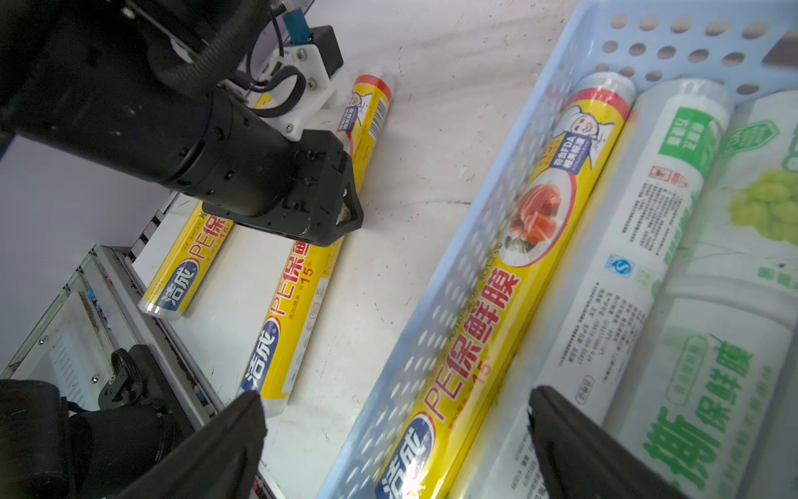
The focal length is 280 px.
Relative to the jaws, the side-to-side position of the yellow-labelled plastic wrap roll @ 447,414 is 1.2 inches to the right.
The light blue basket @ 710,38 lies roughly 9.5 inches from the fingertips.
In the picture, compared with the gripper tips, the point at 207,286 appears higher.
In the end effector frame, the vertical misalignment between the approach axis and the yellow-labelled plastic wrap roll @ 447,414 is 2.5 inches down.
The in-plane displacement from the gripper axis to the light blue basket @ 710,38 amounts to 6.9 inches to the right and 4.5 inches up.
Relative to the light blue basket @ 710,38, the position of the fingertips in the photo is lower.
